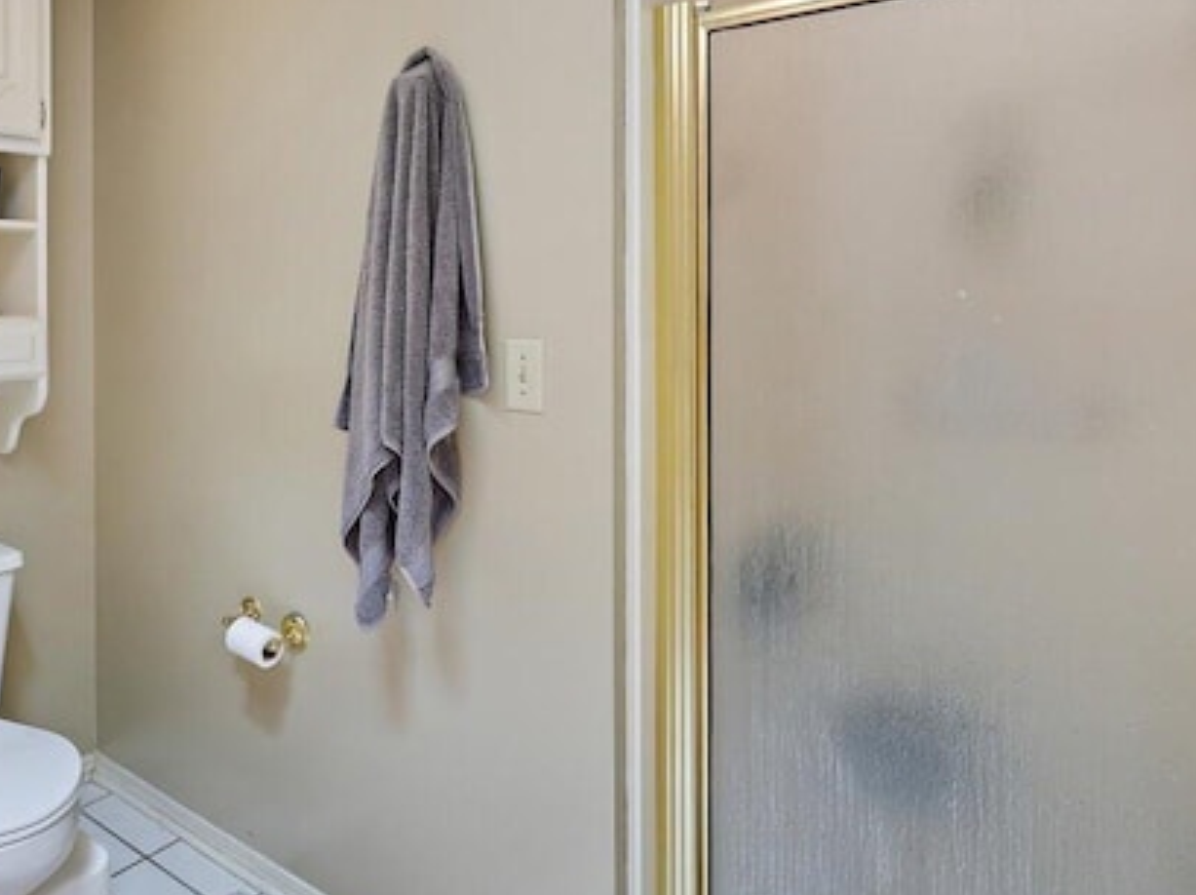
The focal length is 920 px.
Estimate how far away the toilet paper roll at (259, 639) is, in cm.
191.2
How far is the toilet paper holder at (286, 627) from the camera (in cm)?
194.9
